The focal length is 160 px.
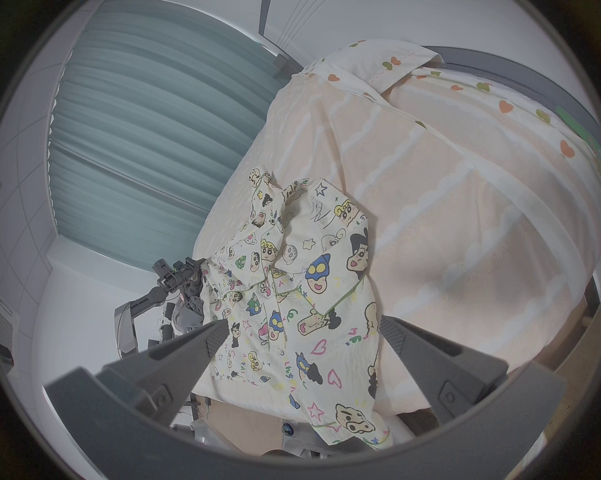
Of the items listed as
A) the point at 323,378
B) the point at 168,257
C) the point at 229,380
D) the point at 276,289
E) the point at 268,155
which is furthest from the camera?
the point at 168,257

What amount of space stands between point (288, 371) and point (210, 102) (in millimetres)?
1762

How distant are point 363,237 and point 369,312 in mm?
83

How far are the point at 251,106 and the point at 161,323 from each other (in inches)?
121.94

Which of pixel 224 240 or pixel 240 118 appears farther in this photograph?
pixel 240 118

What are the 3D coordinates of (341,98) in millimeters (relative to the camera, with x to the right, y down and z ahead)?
(76, -258, 233)

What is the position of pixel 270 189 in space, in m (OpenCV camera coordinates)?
(-0.073, -0.125, 0.392)

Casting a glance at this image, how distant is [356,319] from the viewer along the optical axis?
0.511 ft

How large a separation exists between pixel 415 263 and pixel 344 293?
8.4cm

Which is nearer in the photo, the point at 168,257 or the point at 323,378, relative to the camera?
the point at 323,378

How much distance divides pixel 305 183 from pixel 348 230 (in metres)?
0.141

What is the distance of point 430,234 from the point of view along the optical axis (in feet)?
0.452

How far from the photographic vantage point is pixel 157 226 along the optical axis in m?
1.613

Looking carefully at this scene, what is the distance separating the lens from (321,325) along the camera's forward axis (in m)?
0.182

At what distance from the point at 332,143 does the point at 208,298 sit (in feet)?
2.404

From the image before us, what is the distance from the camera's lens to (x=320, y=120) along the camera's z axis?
264mm

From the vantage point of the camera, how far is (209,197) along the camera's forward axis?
1.634m

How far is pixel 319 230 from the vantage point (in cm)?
24.8

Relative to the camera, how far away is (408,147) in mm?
166

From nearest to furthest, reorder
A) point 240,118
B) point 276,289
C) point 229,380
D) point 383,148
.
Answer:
1. point 383,148
2. point 276,289
3. point 229,380
4. point 240,118

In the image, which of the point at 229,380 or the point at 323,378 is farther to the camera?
the point at 229,380

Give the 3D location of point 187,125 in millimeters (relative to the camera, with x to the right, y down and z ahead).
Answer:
(-1009, -1018, 1072)

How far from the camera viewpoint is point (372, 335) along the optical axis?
0.141 metres
